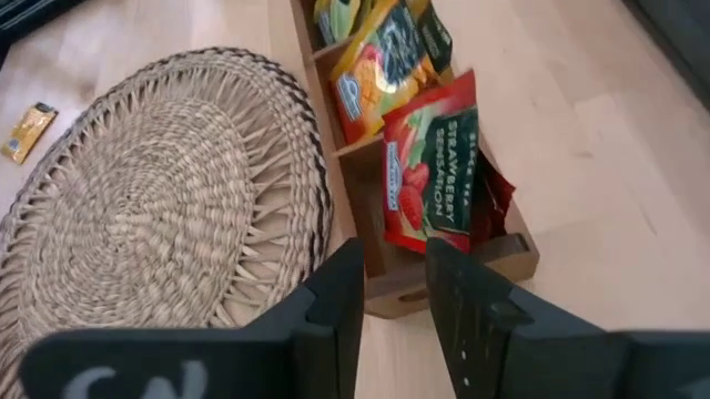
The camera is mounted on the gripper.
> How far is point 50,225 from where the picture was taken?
The depth is 34.3 cm.
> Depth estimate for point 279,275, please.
It's 22.9 cm away.
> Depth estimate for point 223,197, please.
Around 27.2 cm.
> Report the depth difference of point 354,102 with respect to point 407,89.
The gap is 3.2 cm.
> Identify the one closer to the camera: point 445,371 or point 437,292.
Point 437,292 is closer to the camera.
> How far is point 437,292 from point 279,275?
It's about 15.5 cm.
